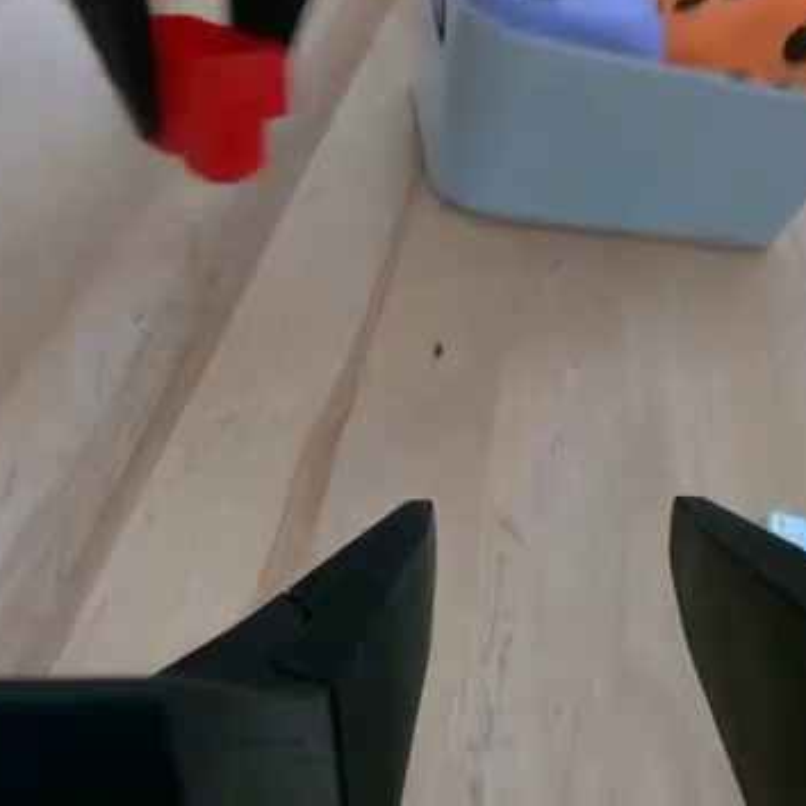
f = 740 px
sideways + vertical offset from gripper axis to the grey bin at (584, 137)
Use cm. 3.0 to the right / 5.1 up
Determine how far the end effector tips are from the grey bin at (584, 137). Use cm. 21.7
